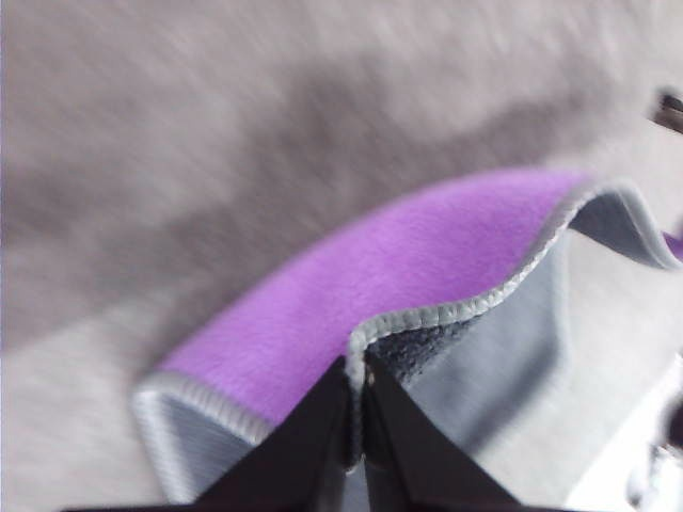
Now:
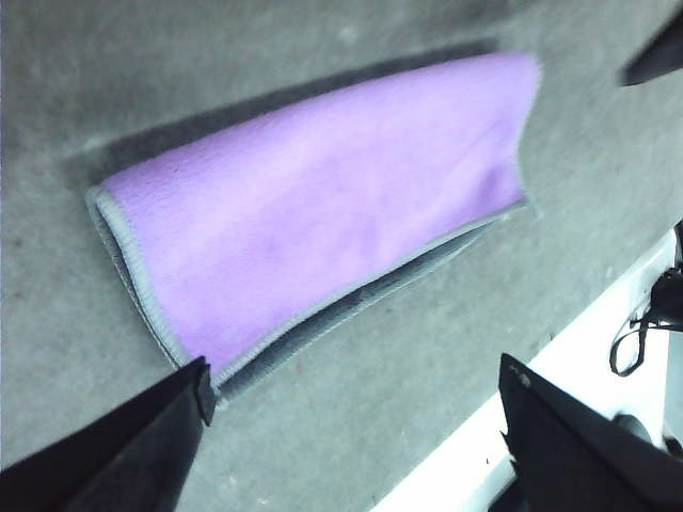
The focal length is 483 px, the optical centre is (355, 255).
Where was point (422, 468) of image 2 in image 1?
out of view
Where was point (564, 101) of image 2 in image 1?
[608, 259]
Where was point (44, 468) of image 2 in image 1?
on the gripper
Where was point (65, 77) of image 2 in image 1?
[155, 321]
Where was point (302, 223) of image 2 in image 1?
hidden
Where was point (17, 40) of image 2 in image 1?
[106, 288]
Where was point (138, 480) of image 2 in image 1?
on the gripper
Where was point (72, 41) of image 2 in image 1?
[168, 280]
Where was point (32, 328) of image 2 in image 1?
out of view
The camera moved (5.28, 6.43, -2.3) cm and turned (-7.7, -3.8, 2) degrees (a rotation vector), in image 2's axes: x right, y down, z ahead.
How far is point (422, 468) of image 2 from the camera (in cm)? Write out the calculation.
In image 1: out of view, so can't triangulate
Depth by eye ≈ 37.8 cm
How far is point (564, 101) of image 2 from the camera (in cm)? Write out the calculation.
In image 1: (608, 259)
Lens distortion: small
Without the rotation = (608, 259) rotated by (7.7, 3.8, -2) degrees = (652, 183)
Parallax in x = 652 - 564 = 88 px
Pixels from centre = 652 - 355 = 297 px
Depth = (focal length · move right - pixels from centre · move ahead) / parallax = (483 · 5.28 - 297 · (-2.3)) / 88 = (2550.24 - (-683.1)) / 88 = 3233.34 / 88 = 36.7 cm
